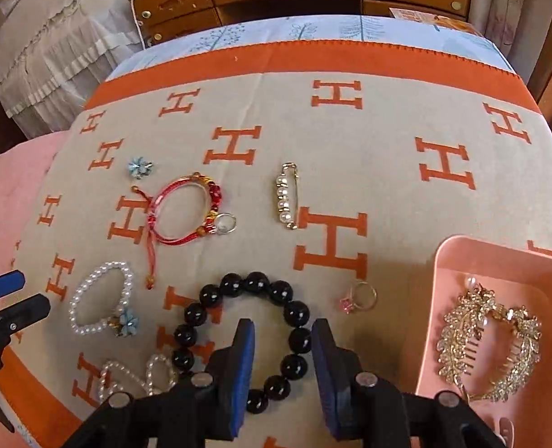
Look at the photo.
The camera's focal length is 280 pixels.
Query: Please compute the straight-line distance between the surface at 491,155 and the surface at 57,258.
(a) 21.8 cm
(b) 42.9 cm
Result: (b) 42.9 cm
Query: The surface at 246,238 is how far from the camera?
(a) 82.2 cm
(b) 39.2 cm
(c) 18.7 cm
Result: (c) 18.7 cm
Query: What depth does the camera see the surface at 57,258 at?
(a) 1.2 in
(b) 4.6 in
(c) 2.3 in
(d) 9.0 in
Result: (d) 9.0 in
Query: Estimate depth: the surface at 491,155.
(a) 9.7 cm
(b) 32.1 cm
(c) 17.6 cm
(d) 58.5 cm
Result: (c) 17.6 cm
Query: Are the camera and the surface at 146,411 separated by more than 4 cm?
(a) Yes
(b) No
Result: (a) Yes
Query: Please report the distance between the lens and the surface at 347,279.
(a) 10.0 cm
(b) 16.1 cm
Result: (b) 16.1 cm
